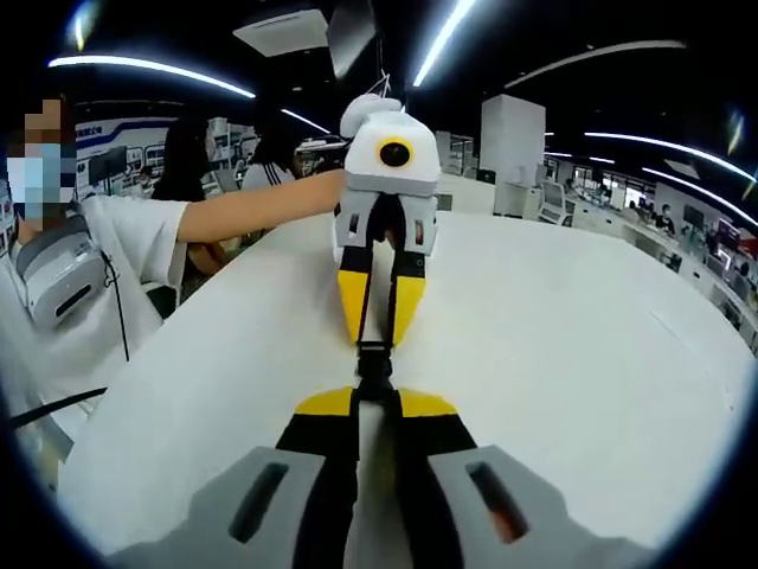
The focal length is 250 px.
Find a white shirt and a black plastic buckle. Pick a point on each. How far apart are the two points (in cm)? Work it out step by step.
White shirt: at (254, 178), depth: about 111.5 cm
Black plastic buckle: at (374, 364), depth: about 15.5 cm
Difference in the image plane: about 88.7 cm
Depth difference = 111.5 - 15.5 = 96.0 cm
Straight-line distance = sqrt(difference in the image plane^2 + depth difference^2) = sqrt(88.7^2 + 96.0^2) = 130.7 cm
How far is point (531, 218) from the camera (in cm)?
320.4
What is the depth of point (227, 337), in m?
0.17
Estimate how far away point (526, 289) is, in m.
0.26
